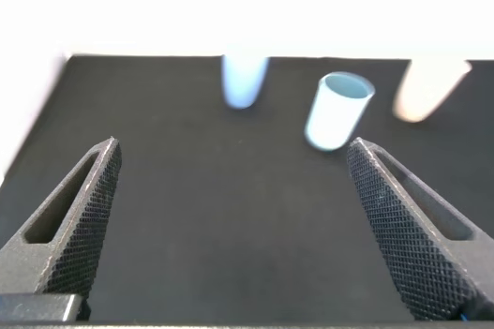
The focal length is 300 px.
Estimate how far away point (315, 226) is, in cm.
37.4
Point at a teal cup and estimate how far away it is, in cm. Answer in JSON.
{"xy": [336, 108], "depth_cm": 41.5}
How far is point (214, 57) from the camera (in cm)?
70.4
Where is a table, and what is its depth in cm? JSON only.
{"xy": [192, 202], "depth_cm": 39.4}
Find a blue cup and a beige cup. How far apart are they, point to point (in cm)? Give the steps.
Blue cup: pixel (244, 80), depth ≈ 50.1 cm
Beige cup: pixel (426, 90), depth ≈ 48.5 cm
Offset in the image plane ≈ 29.5 cm
Depth offset = 50.1 - 48.5 = 1.6 cm
Straight-line distance = sqrt(offset in the image plane^2 + depth offset^2) = sqrt(29.5^2 + 1.6^2) = 29.5 cm
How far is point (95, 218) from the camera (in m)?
0.10
